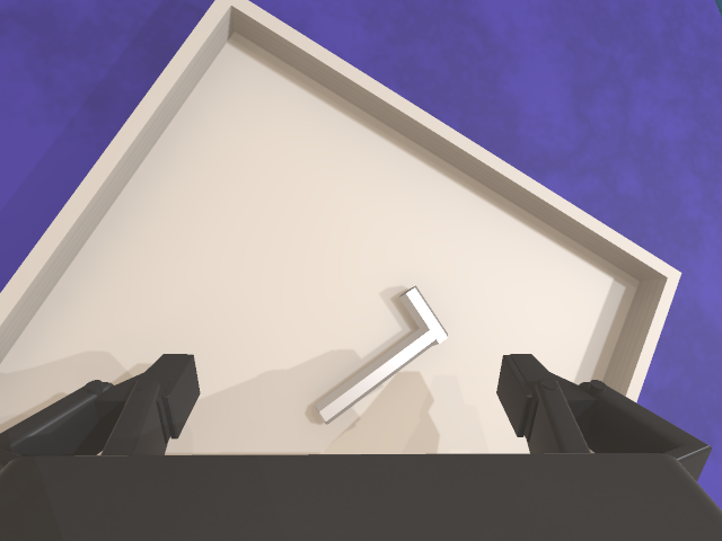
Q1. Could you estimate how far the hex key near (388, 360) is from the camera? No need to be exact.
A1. Around 0.18 meters.

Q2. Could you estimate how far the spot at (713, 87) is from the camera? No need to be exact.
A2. Around 0.25 meters.

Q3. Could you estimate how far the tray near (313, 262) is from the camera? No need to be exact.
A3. Around 0.19 meters.

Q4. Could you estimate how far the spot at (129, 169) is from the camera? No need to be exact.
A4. Around 0.17 meters.

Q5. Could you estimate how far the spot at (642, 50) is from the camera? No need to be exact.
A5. Around 0.24 meters.

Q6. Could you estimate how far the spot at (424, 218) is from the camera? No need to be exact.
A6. Around 0.20 meters.

